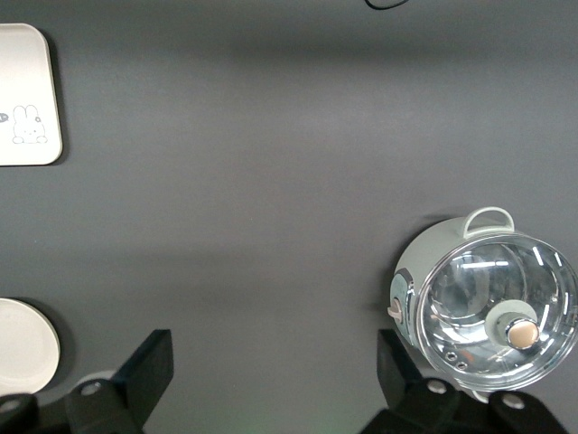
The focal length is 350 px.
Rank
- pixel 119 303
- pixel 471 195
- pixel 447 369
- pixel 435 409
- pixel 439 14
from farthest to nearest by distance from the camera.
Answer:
pixel 119 303
pixel 471 195
pixel 439 14
pixel 447 369
pixel 435 409

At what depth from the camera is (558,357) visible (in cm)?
51.3

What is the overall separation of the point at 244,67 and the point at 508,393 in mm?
574

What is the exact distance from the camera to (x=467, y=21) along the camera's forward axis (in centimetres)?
55.0

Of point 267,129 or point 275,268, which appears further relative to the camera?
point 275,268

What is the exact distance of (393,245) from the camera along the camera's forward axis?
622 millimetres

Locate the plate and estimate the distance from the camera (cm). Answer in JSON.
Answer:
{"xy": [26, 348], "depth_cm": 66.6}

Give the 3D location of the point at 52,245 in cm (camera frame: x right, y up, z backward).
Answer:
(-43.6, -5.0, -63.3)

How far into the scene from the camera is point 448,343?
534 mm

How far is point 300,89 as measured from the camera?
575 mm

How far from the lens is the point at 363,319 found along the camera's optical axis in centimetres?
64.9

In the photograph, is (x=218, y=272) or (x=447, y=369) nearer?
(x=447, y=369)

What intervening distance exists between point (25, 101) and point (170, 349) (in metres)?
0.636

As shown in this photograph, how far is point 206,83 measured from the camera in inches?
22.67

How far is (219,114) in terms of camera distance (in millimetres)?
585

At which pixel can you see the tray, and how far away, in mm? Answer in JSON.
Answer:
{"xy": [28, 96], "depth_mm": 583}

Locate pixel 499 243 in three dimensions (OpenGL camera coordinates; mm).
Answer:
(318, -39, -530)

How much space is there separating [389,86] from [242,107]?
245 millimetres

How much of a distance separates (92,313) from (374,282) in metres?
0.532
